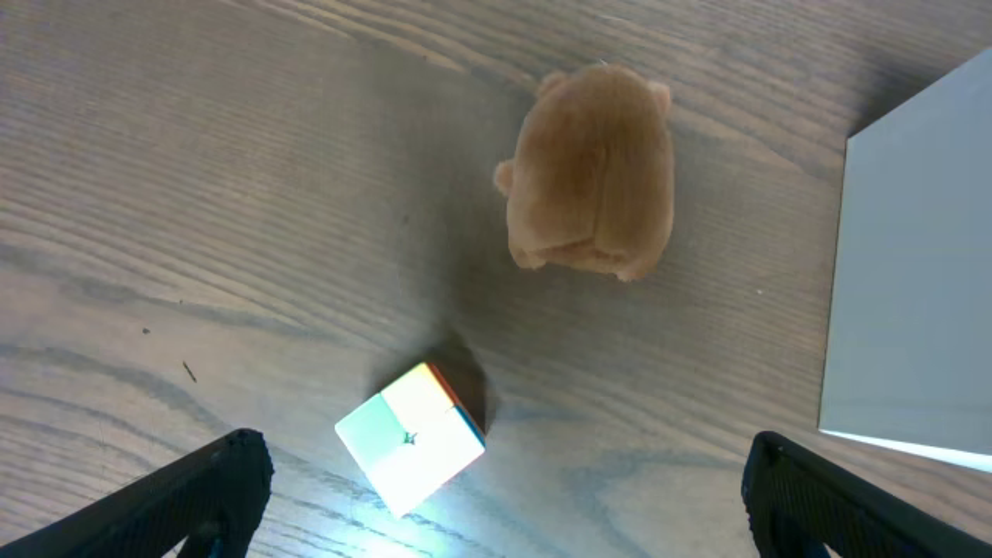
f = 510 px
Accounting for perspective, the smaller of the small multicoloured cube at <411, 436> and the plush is the small multicoloured cube.
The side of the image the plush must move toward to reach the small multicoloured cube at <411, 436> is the left.
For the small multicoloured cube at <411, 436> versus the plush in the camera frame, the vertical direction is down.
